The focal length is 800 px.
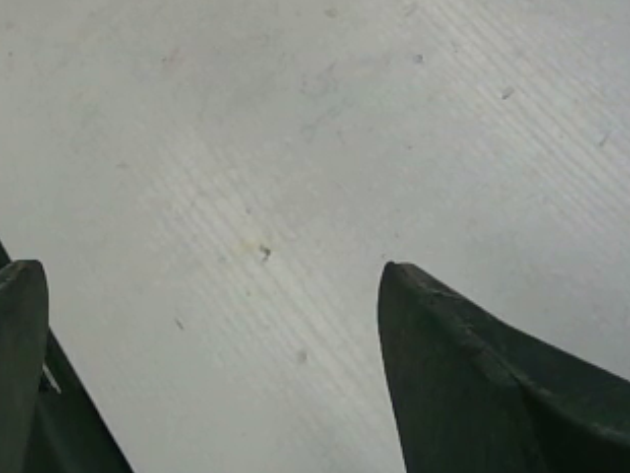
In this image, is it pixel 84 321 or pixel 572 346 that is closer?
pixel 572 346

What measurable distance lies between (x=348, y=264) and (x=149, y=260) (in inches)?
3.63

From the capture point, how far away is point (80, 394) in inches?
14.55

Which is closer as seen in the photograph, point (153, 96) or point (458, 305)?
point (458, 305)

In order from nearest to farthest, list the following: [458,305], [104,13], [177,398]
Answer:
[458,305] < [177,398] < [104,13]

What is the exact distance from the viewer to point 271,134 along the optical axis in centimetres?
34.4

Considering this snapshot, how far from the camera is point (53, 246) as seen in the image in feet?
1.229

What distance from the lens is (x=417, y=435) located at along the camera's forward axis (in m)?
0.128

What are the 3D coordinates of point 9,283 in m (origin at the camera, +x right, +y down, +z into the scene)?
(-0.050, 0.008, 0.126)

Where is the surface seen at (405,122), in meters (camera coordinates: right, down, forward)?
(0.036, -0.046, 0.326)

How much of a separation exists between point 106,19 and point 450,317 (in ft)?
1.016

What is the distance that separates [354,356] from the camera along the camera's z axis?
326mm

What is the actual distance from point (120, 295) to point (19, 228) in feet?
0.223

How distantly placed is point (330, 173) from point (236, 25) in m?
0.082

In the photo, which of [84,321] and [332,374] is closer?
[332,374]

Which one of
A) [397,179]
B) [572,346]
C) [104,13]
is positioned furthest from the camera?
[104,13]

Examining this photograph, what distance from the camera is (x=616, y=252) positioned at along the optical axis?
300 millimetres

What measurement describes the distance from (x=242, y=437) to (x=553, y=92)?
0.185 meters

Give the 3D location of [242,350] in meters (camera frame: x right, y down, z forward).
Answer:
(-0.031, 0.048, 0.340)

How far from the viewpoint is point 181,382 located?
348 mm

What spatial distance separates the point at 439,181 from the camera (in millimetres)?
321

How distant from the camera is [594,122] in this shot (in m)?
0.306
